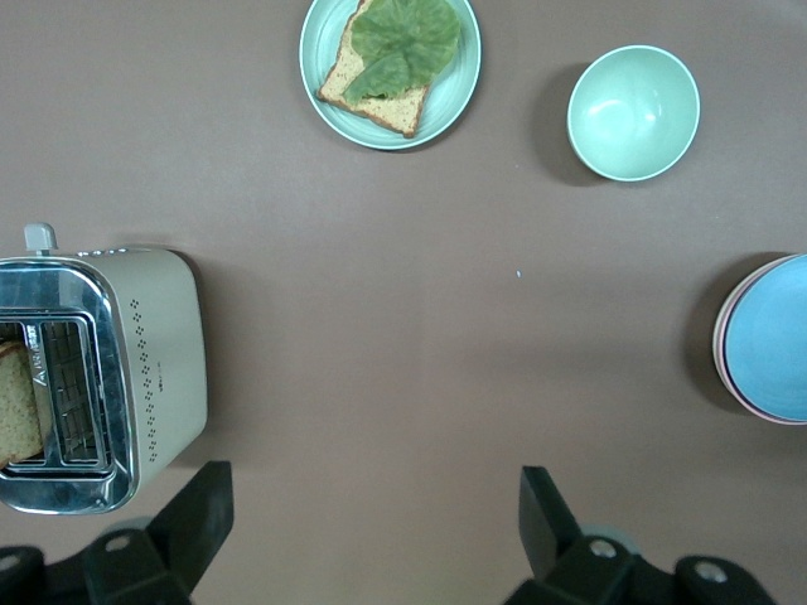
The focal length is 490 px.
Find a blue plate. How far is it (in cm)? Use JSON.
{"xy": [760, 330], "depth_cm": 56.2}
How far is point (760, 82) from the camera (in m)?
0.536
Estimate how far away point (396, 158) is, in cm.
56.8
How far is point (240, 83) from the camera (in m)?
0.561
